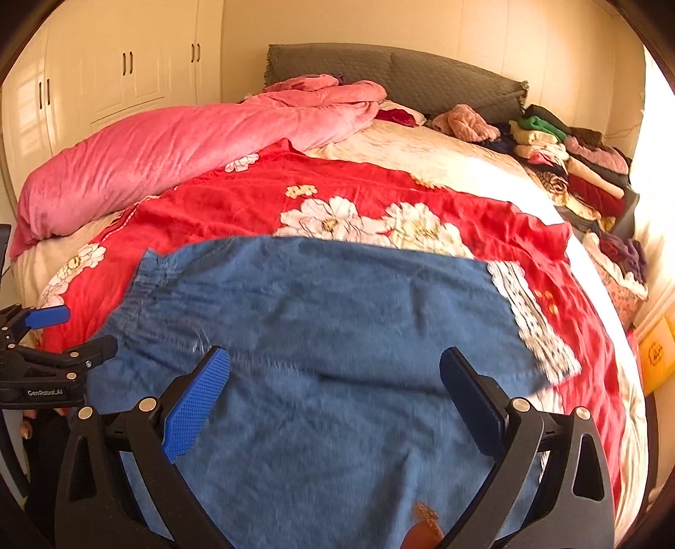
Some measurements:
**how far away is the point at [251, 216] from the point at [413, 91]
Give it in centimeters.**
183.4 centimeters.

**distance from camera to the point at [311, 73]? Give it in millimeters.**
1617 millimeters.

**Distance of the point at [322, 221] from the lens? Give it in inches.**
14.3 inches.

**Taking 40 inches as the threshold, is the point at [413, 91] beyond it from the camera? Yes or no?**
Yes.

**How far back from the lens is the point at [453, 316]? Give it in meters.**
0.259 meters.

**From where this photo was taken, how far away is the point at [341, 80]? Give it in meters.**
1.549 meters.

